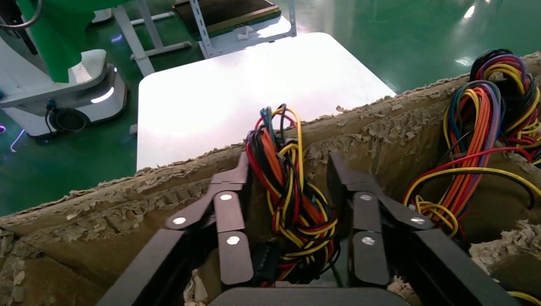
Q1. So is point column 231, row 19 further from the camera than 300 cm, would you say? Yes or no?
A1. No

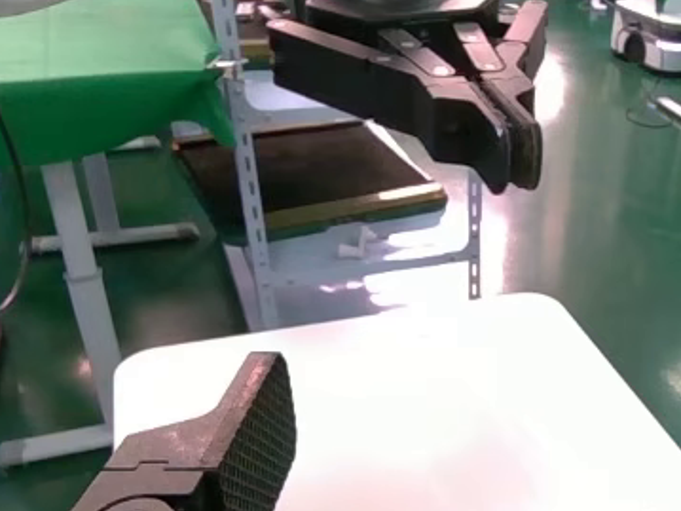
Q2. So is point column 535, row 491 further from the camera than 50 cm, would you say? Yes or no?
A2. Yes

